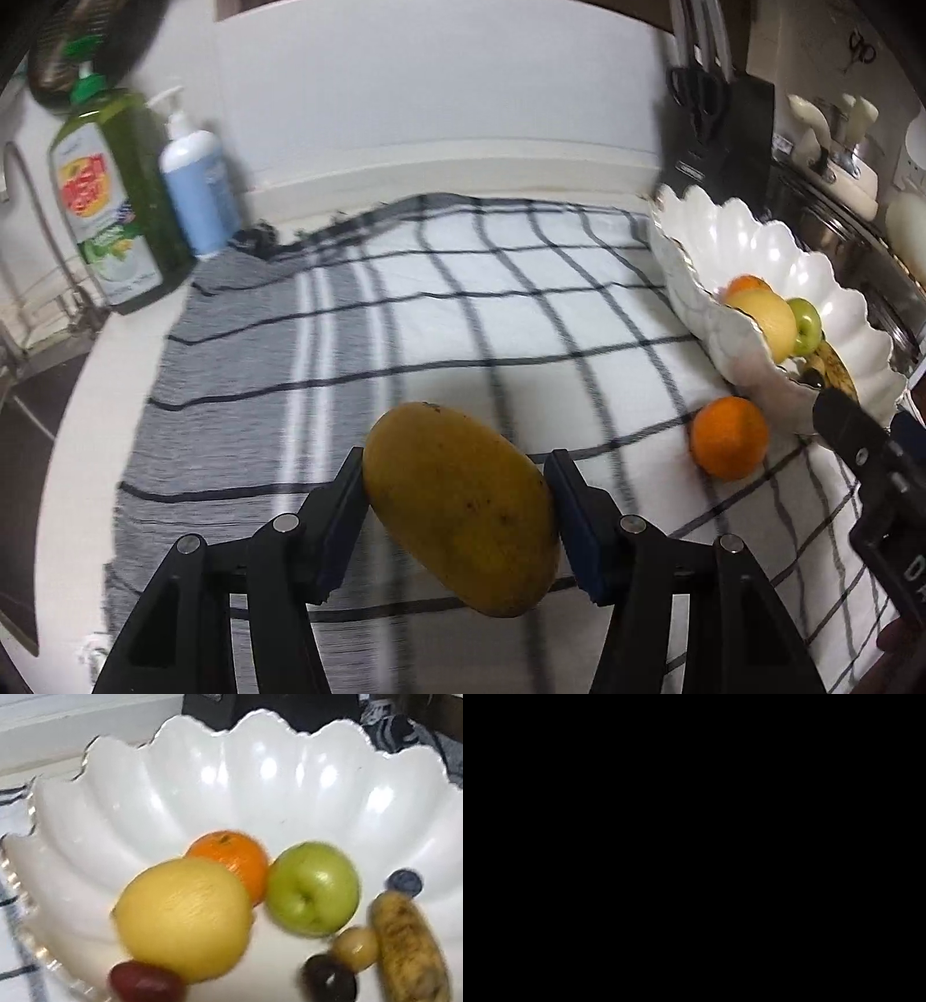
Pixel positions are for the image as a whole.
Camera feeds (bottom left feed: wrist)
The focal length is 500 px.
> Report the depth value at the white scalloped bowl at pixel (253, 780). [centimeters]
34.3 cm, roughly.
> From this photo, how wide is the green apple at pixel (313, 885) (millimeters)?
About 48 mm.
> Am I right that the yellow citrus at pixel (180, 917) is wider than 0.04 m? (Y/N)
Y
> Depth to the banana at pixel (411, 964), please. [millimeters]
It's 206 mm away.
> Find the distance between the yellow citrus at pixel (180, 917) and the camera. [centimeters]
Roughly 20.7 cm.
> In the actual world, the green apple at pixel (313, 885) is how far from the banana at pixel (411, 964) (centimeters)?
About 6.1 cm.
